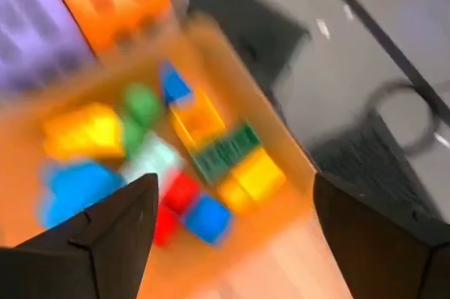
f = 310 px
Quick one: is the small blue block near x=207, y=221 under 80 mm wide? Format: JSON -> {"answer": true}
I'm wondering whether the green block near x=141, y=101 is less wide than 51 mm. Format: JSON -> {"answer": true}
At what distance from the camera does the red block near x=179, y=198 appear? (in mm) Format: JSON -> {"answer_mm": 254}
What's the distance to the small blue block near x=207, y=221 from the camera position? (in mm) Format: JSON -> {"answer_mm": 235}
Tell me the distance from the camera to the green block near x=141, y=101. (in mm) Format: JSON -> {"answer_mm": 265}
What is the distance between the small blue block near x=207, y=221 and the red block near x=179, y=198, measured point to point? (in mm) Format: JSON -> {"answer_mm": 33}
